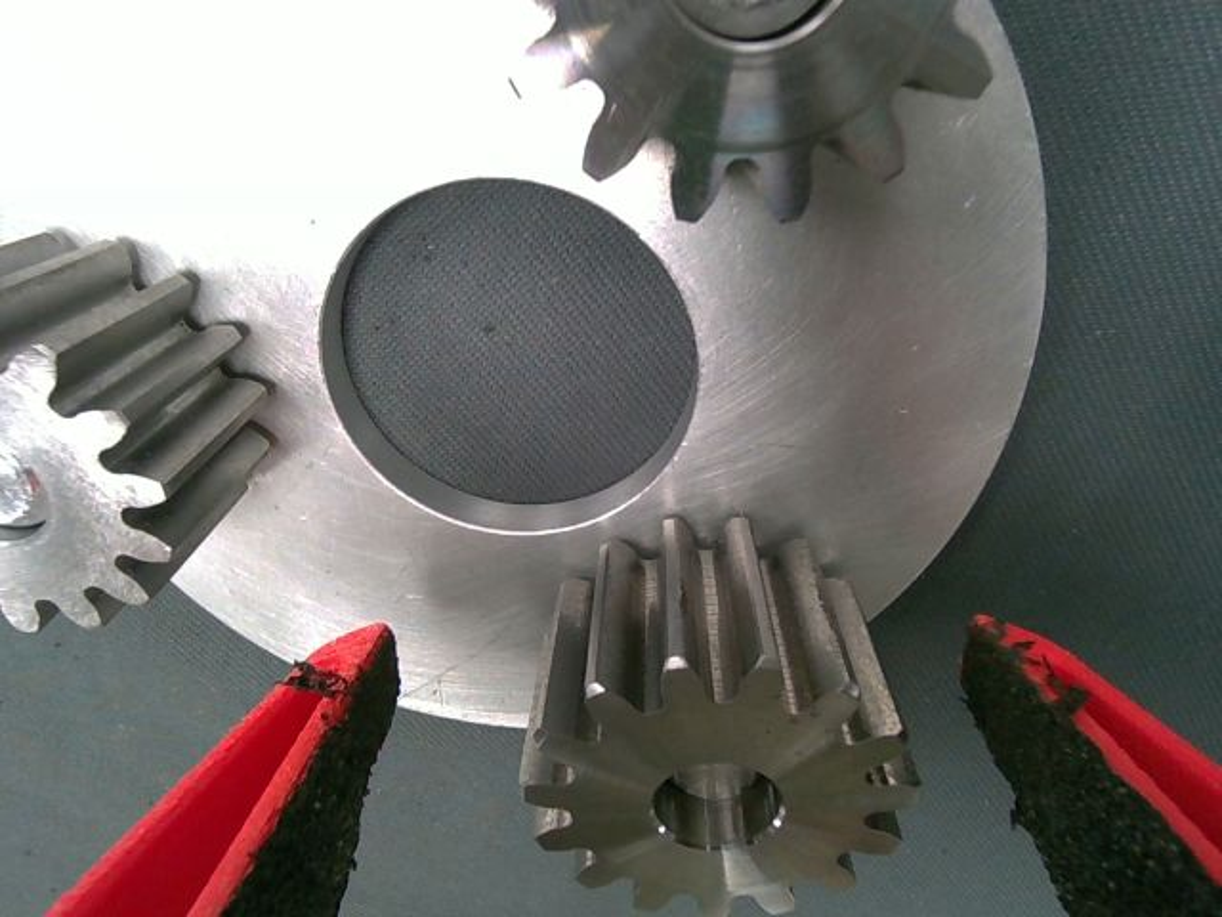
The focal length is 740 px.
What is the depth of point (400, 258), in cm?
9.5
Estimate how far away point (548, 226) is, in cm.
9.3
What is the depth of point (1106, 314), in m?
0.096
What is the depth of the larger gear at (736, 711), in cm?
9.0
